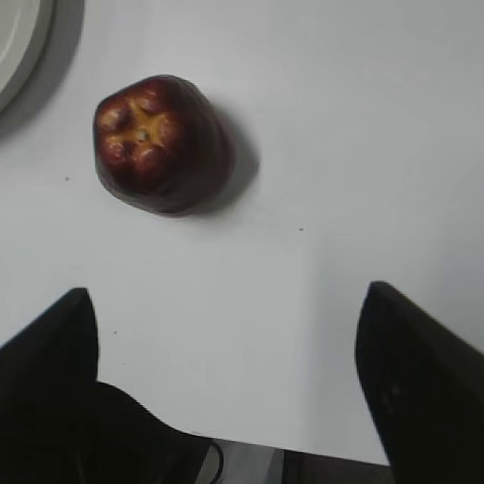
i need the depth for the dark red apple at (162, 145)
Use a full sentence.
The dark red apple at (162, 145) has a depth from the camera of 0.232 m.
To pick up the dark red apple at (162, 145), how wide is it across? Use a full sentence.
Measured across, the dark red apple at (162, 145) comes to 0.068 m.
